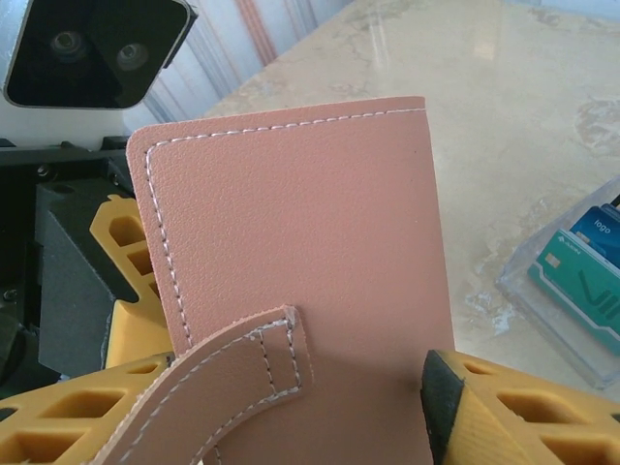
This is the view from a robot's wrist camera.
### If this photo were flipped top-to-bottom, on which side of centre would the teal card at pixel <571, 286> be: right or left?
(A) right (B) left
A

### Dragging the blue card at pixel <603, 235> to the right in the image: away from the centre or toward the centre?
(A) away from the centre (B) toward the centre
A

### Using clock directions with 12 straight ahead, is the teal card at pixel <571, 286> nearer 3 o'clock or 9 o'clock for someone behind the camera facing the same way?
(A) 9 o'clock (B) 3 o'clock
B

